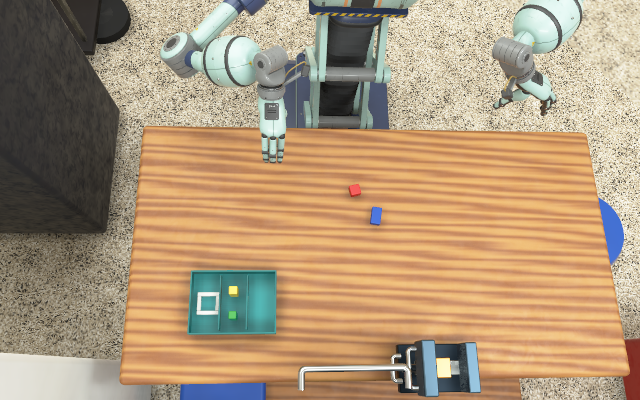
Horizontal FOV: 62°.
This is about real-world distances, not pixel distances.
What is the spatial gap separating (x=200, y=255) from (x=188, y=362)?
27.8 cm

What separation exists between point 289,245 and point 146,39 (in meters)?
1.644

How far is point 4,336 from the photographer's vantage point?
214.1cm

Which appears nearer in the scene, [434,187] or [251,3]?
[251,3]

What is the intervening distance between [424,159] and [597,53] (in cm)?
175.4

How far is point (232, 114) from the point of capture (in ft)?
8.229

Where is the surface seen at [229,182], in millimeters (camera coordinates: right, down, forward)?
(-258, -50, 1510)

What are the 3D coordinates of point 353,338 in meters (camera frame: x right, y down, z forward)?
(0.088, 0.366, 1.401)

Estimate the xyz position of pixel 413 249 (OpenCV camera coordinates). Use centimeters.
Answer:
(26.2, 13.9, 148.6)

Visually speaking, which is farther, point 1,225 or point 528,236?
point 1,225

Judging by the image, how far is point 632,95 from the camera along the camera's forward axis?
8.820ft

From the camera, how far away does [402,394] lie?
1918 millimetres

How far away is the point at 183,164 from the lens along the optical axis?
4.980ft

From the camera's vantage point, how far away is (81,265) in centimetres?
224.7

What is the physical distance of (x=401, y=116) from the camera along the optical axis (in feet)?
8.414

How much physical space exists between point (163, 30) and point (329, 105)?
3.435 feet

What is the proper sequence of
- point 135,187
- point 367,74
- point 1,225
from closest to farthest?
point 367,74 → point 1,225 → point 135,187

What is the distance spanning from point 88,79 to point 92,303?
910 mm

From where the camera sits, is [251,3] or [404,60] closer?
[251,3]

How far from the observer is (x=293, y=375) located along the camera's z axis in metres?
1.363

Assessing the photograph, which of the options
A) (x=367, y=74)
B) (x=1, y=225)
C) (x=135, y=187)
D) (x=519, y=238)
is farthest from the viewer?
(x=135, y=187)

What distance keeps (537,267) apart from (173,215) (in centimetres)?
102.9

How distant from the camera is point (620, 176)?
2545 mm
